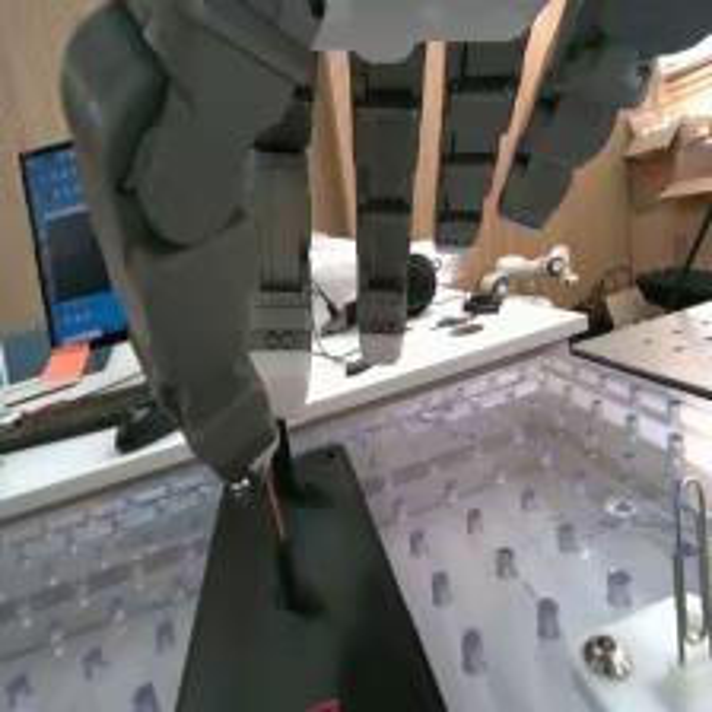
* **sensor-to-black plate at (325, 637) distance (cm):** 12.8
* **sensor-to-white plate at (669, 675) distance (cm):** 9.7
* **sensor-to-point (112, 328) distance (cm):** 89.2
